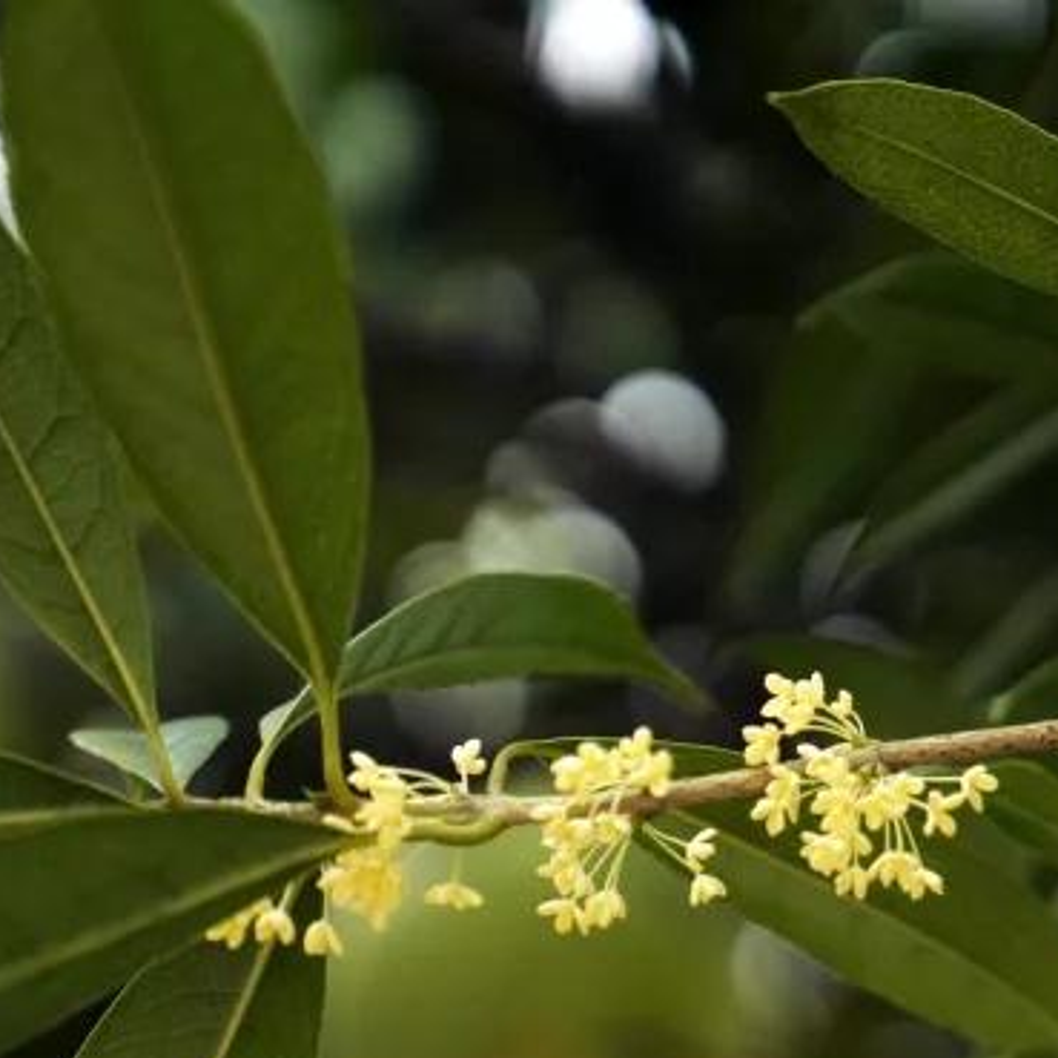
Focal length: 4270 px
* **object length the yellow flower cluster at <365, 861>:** 0.04 metres
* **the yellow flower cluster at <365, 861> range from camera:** 0.56 metres
